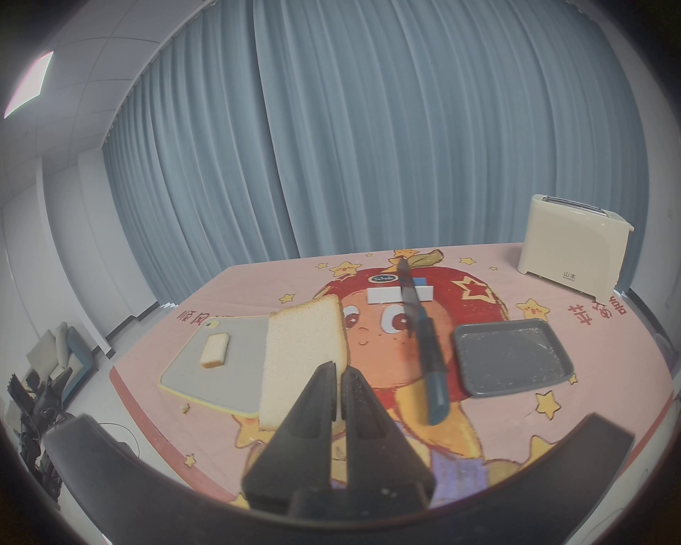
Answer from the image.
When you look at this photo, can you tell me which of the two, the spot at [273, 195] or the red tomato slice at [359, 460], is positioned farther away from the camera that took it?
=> Red tomato slice not found.
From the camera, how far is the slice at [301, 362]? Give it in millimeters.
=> 92
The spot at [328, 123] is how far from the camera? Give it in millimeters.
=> 795
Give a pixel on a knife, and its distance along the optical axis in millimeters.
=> [422, 334], 181 mm
